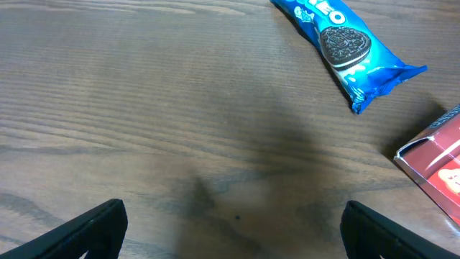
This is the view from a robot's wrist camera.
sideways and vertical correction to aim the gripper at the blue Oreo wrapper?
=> right by 10.9 centimeters and up by 3.4 centimeters
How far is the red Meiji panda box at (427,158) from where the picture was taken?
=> about 14.6 centimeters
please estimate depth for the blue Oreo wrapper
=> about 18.2 centimeters
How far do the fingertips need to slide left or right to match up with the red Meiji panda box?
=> right by 12.4 centimeters
